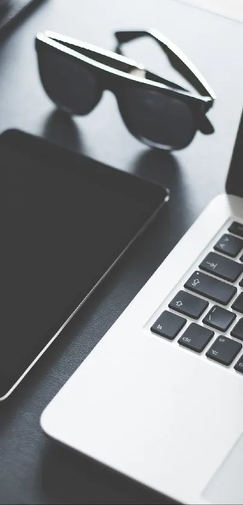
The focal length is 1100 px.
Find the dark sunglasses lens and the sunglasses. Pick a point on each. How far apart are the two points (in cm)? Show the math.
Dark sunglasses lens: pixel (157, 118), depth ≈ 76.8 cm
Sunglasses: pixel (128, 85), depth ≈ 76.2 cm
Gap in the image plane ≈ 3.0 cm
Depth gap = 76.8 − 76.2 = 0.6 cm
Total distance = √(gap in the image plane² + depth gap²) = √(3.0² + 0.6²) = 3.1 cm
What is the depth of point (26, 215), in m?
0.714
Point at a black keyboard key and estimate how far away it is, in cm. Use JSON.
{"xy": [210, 288], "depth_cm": 66.2}
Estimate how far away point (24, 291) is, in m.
0.668
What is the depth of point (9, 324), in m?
0.650
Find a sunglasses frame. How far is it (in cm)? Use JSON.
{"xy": [133, 70], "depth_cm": 78.1}
